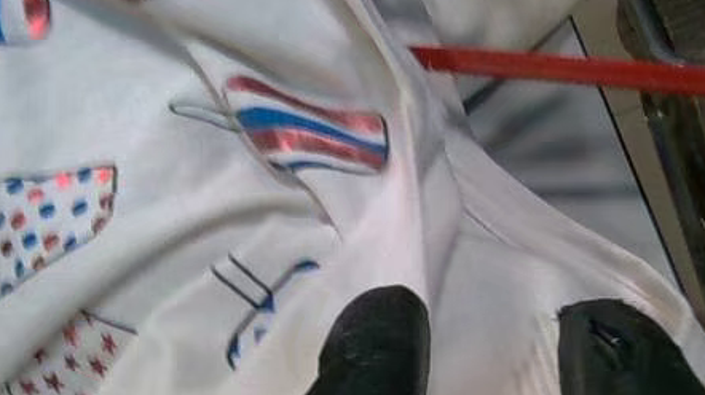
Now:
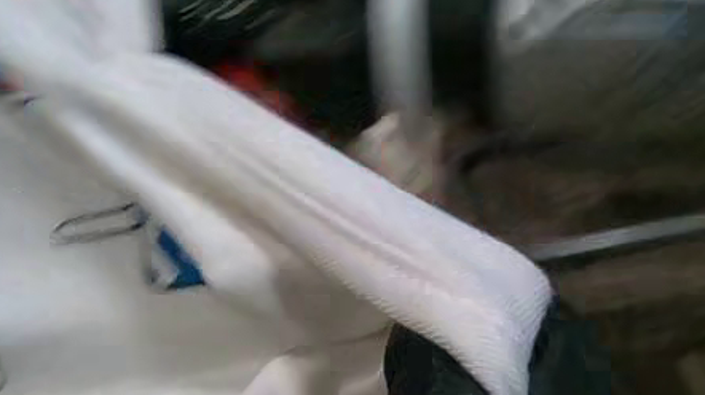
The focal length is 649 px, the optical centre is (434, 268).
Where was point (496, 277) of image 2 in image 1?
moved
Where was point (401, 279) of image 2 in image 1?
moved
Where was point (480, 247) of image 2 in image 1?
moved
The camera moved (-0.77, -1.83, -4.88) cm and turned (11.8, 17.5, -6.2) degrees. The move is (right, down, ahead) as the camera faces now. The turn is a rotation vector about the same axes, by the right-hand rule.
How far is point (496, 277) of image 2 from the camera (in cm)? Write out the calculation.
In image 1: it moved, so can't triangulate
Depth ≈ 7.5 cm
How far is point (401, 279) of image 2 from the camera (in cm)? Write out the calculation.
In image 1: it moved, so can't triangulate
Depth ≈ 7.7 cm
